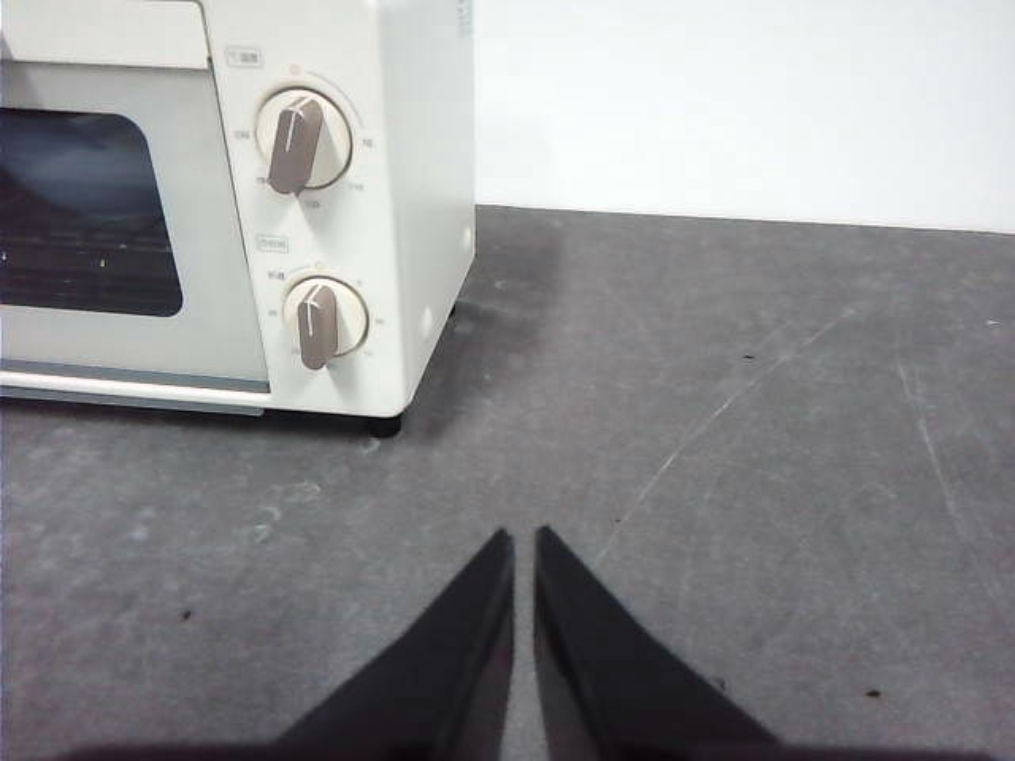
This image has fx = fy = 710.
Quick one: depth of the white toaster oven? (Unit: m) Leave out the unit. 0.294
